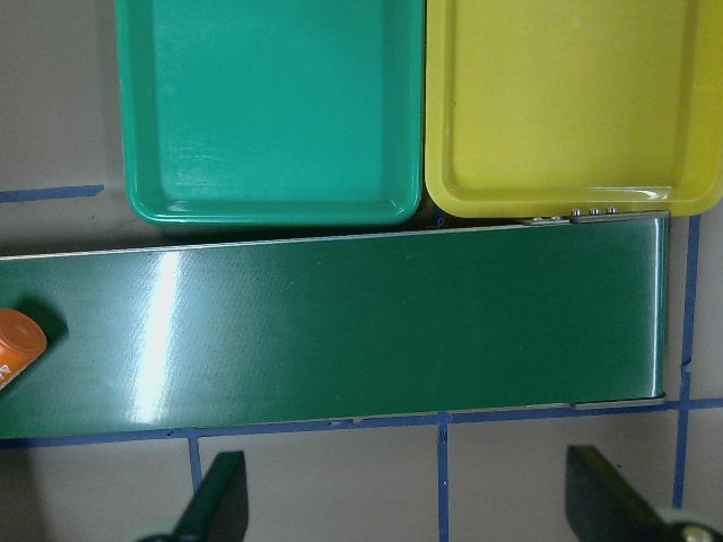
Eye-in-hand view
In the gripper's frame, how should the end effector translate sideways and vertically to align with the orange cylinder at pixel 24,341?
27.2 centimeters left / 2.3 centimeters down.

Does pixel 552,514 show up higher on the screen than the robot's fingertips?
No.

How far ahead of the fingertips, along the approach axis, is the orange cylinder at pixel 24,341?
23.7 centimeters.

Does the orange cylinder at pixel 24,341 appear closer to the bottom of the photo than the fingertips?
No.

